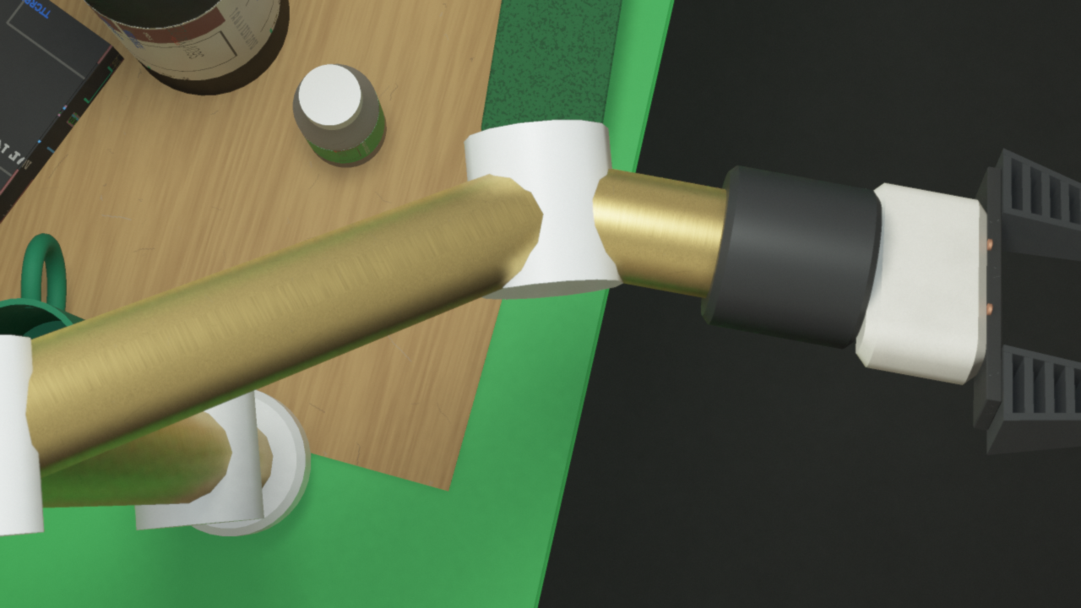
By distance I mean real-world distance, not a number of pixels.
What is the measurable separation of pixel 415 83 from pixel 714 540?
0.848 m

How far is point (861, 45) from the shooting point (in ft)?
6.227

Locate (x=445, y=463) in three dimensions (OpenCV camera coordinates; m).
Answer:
(-0.050, 0.083, 1.084)

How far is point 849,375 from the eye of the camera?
1.868 m

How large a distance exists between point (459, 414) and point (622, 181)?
298 millimetres

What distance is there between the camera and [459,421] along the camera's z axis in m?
1.086

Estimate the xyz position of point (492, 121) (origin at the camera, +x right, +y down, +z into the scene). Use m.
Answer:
(-0.024, -0.094, 1.063)

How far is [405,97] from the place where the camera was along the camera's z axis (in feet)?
3.619

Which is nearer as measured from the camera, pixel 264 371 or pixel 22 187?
pixel 264 371

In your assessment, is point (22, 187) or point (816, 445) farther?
point (816, 445)

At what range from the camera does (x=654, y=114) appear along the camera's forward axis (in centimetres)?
189.2

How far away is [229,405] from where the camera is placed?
928mm

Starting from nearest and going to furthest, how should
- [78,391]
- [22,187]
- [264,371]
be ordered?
1. [78,391]
2. [264,371]
3. [22,187]

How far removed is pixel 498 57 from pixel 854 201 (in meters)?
0.305

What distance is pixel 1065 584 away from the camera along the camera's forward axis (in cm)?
185.0

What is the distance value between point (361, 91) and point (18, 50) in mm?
191

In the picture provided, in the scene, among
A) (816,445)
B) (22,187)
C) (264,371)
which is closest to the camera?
(264,371)

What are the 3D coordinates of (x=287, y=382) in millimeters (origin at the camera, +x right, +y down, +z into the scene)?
(-132, 41, 1088)

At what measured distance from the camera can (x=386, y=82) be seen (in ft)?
3.621

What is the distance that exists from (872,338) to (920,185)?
1113 millimetres

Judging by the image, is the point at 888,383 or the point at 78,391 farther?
the point at 888,383

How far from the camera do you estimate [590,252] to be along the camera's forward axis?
807 mm

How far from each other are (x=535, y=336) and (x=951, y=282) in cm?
32.3
